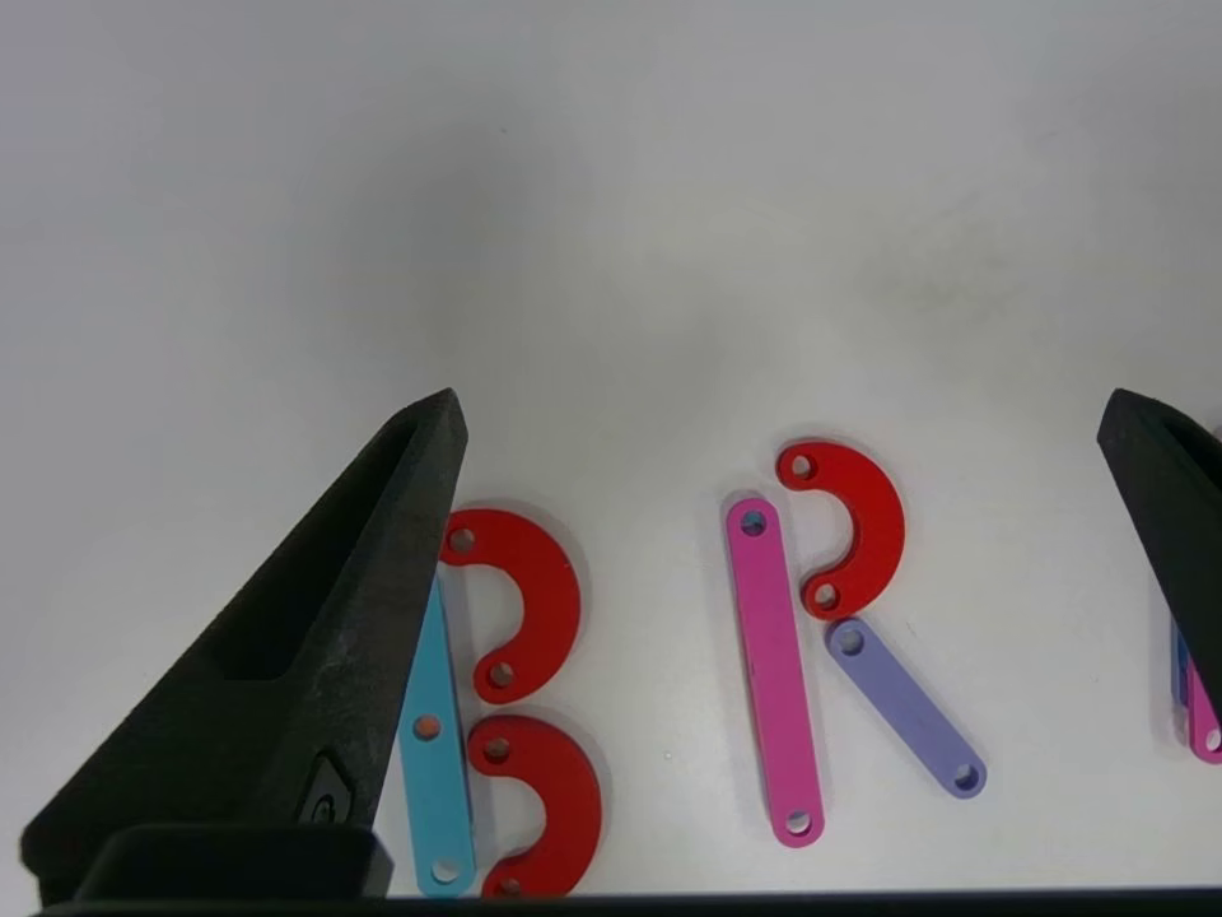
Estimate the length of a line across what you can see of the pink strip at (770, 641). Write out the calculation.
Actual span ~ 13.2 cm
Opposite edges: (750, 498), (801, 846)
Span in pixels = sqrt((801 - 750)**2 + (846 - 498)**2) = 352 px
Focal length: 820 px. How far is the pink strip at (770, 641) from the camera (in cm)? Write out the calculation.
Distance from the camera = focal length * actual span / span in pixels = 820 * 13.2 / 352 = 30.8 cm
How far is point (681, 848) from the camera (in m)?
0.31
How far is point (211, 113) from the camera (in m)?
0.30
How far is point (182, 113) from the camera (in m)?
0.30
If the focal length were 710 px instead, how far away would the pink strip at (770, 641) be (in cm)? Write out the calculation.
Distance from the camera = focal length * actual span / span in pixels = 710 * 13.2 / 352 = 26.6 cm
